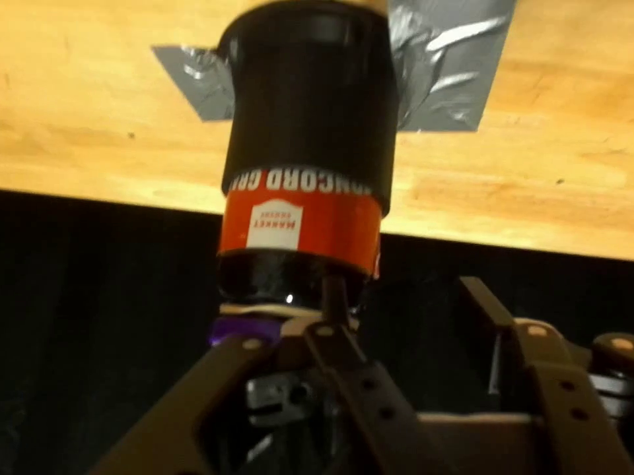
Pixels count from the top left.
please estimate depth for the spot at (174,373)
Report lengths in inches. 27.2 inches
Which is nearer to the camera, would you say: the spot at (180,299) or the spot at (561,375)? the spot at (561,375)
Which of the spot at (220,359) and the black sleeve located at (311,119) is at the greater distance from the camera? the black sleeve located at (311,119)
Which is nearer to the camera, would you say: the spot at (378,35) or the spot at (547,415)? the spot at (547,415)
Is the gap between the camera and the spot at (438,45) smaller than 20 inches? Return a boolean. true
